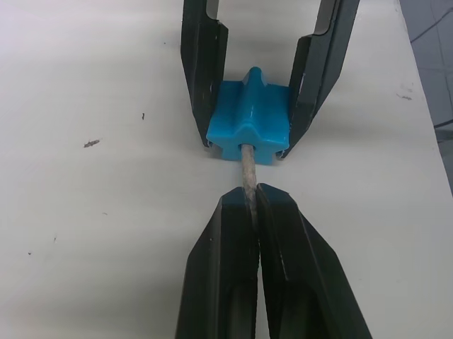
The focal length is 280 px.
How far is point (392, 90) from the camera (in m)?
0.131
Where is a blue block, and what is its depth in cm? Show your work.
Pixel: (249, 114)
Edges: (215, 109), (288, 119)
Apparent span = sqrt((288 - 215)^2 + (119 - 109)^2) = 74 px
Actual span: about 2.8 cm
Depth = focal length * actual span / apparent span = 280 * 2.8 / 74 = 10.6 cm
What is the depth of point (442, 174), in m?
0.113
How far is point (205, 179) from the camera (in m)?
0.114
